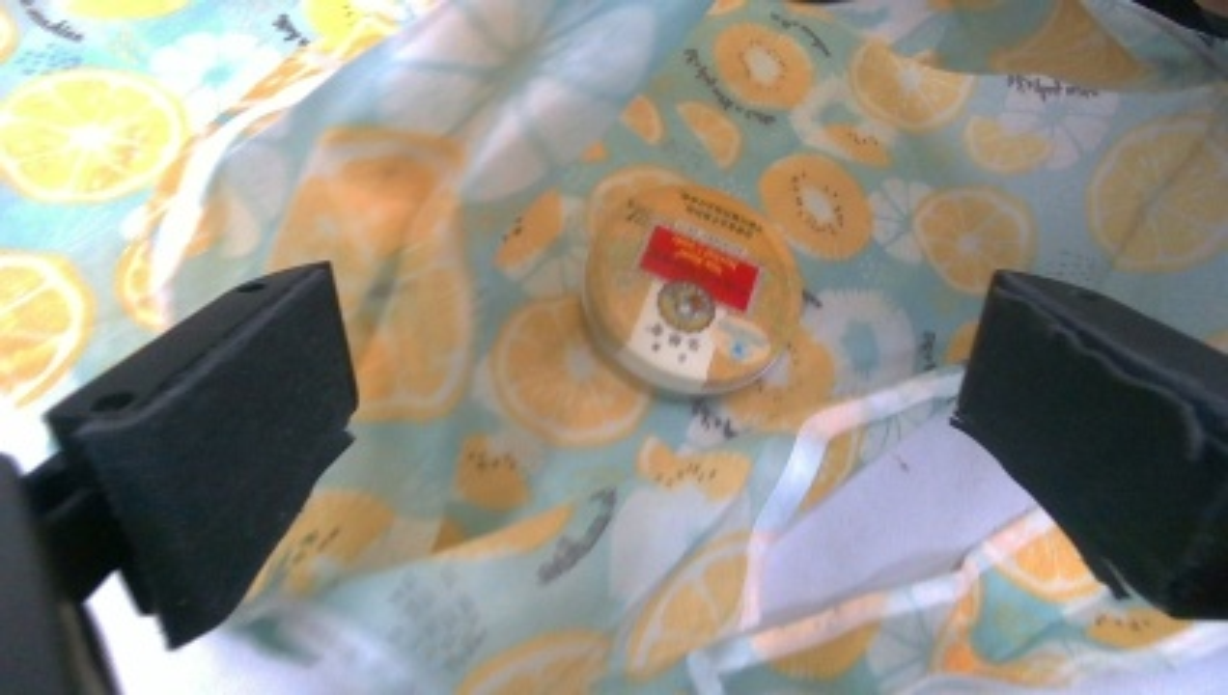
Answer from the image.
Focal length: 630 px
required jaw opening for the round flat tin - 70 mm
